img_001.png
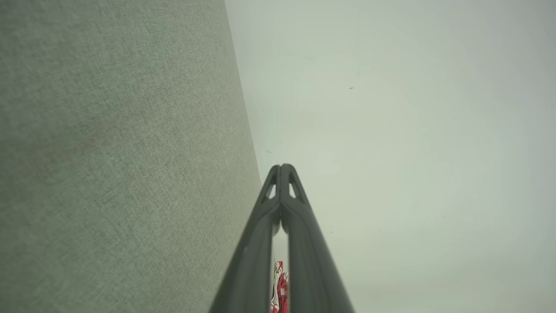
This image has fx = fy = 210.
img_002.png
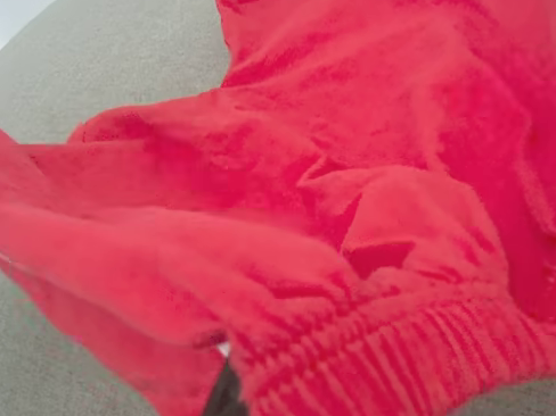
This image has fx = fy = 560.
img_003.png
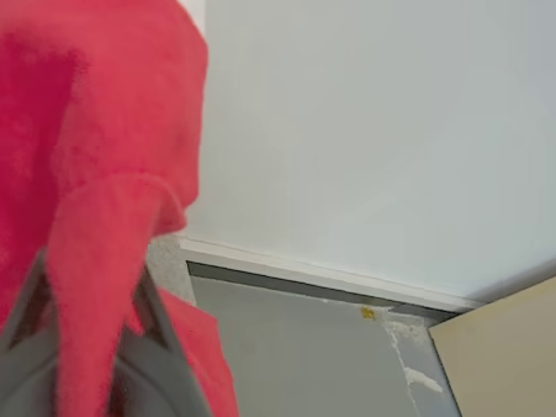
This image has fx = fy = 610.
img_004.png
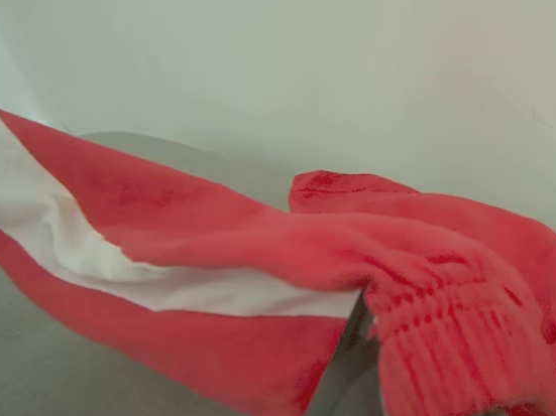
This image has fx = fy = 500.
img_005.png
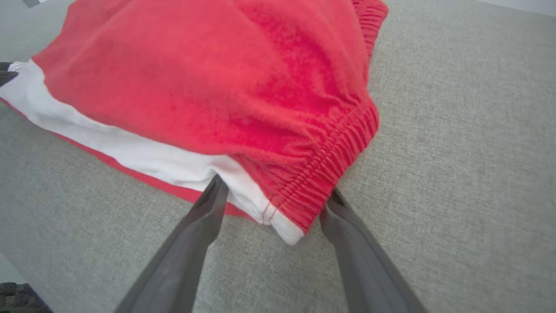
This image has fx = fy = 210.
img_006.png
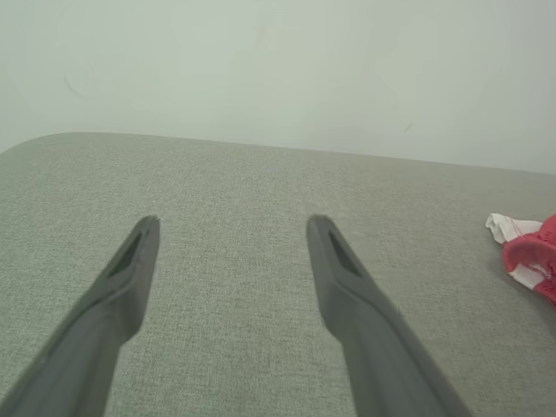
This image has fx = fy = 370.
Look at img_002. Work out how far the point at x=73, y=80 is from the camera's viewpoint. 18.5 in.
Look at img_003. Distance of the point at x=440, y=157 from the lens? It's about 22.7 in away.
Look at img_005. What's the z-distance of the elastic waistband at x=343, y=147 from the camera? 3.5 in or so.
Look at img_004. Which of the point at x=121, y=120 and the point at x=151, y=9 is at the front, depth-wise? I'd say the point at x=151, y=9.
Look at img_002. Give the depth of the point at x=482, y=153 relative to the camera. It's 7.9 in away.
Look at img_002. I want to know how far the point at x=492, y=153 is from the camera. Estimated at 7.9 in.
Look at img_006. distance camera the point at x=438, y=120 The point at x=438, y=120 sits about 26.7 in away.
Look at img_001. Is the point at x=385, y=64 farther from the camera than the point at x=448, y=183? No
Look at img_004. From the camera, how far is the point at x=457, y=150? It's about 17.2 in away.
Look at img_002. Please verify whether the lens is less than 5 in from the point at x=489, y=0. No
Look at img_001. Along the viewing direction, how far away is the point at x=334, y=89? That's 19.0 in.
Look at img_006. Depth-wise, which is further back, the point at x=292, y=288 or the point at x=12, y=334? It's the point at x=292, y=288.
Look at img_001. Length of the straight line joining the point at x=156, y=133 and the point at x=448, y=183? Looks like 26.7 in.
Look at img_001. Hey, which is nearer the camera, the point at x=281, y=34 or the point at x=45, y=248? The closer one is the point at x=45, y=248.
